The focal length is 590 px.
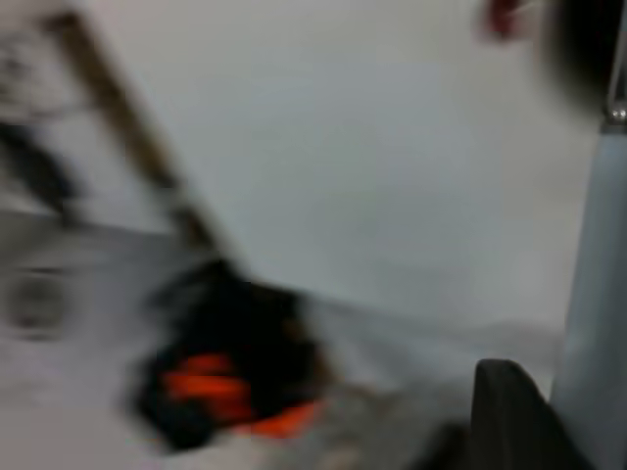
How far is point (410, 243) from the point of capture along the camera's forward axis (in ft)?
1.787

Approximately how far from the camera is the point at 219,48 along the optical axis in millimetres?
572

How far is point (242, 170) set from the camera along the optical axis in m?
0.681

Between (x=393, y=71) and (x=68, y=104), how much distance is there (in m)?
0.894

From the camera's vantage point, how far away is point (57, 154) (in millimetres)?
1385

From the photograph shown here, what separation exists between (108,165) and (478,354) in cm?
87.7

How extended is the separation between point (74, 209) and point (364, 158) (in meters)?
1.198

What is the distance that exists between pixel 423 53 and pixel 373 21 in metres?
0.046

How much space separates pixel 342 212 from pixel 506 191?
194 mm

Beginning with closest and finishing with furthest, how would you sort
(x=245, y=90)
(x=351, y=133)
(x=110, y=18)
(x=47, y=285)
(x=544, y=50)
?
(x=544, y=50)
(x=351, y=133)
(x=245, y=90)
(x=110, y=18)
(x=47, y=285)

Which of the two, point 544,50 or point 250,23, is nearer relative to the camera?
point 544,50

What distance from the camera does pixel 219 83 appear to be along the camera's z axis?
0.608 m

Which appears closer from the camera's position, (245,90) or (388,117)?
(388,117)

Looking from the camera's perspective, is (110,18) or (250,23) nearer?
(250,23)

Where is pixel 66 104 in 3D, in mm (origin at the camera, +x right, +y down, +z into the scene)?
(-468, -263, 1162)

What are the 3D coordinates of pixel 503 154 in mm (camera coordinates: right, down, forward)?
(135, -60, 415)

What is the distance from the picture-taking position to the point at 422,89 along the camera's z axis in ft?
1.419

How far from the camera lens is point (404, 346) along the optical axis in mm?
667

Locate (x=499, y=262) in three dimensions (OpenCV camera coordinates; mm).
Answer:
(153, 18, 481)

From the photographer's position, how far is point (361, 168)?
20.97 inches

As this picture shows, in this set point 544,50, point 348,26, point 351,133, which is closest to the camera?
point 544,50

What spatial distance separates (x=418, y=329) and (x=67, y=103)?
2.838ft

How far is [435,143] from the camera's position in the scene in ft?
1.485
